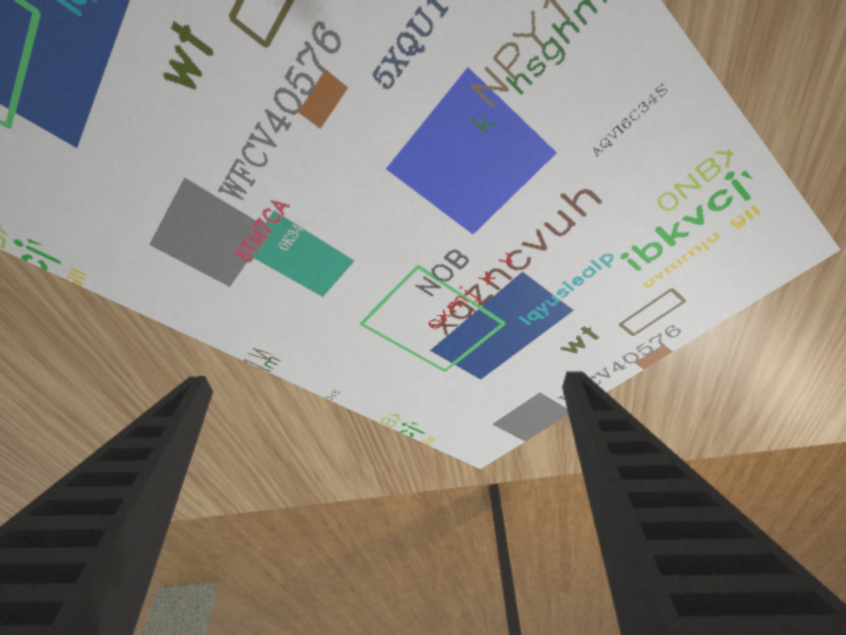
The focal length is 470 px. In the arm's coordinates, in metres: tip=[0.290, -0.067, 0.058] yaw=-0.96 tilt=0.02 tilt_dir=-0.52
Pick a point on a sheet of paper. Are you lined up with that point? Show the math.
Sheet of paper: pixel (397, 192)
Spot straight below the gripper: (393, 232)
Gap right in the image ≈ 0.001 m
Gap up in the image ≈ 0.016 m
Image right, in the arm's axes = (cos(yaw), sin(yaw)) = (cos(-0.96), sin(-0.96)) = (0.574, -0.819)
Image up, in the arm's axes = (-sin(yaw), cos(yaw)) = (0.819, 0.574)
Move = gap right × image right + gap up × image up = 0.001 × (0.574, -0.819) + 0.016 × (0.819, 0.574) = (0.014, 0.008) m
New position = tip + move = (0.290, -0.067) + (0.014, 0.008) = (0.304, -0.059) m
Length of the move = √(0.014² + 0.008²) = 0.016 m
Lined up (within 0.02 m)? 0.016 < 0.02, so yes
